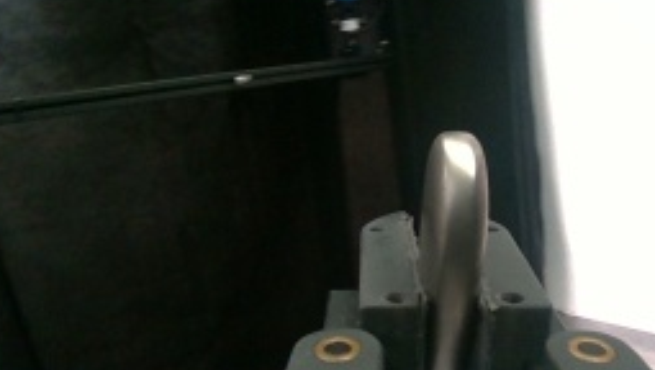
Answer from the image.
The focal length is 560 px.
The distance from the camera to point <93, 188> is 4.1 ft.
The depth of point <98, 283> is 4.1 ft.
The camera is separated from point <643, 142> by 5.3 ft.
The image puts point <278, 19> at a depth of 5.0 ft.
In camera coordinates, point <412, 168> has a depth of 5.5 ft.
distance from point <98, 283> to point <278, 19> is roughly 2.6 ft
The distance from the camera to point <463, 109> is 5.5 ft.
